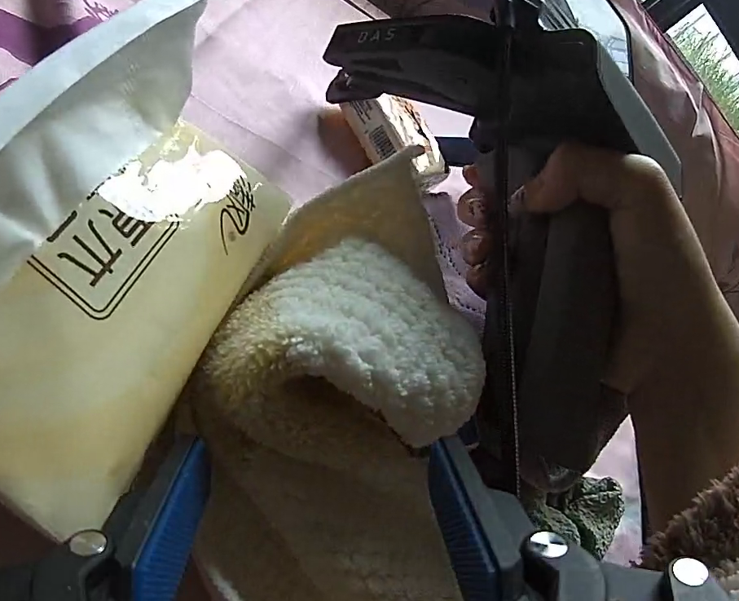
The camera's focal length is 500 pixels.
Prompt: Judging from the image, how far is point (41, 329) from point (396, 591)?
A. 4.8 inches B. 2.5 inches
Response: A.

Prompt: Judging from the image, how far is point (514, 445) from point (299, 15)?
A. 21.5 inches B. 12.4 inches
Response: B.

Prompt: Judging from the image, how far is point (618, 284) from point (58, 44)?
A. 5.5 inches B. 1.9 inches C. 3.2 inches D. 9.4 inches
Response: D.

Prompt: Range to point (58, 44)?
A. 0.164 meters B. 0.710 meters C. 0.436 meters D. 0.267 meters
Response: A.

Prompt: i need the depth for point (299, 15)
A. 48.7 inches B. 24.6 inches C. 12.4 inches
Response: C.

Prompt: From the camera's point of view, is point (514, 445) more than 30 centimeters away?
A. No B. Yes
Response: A.

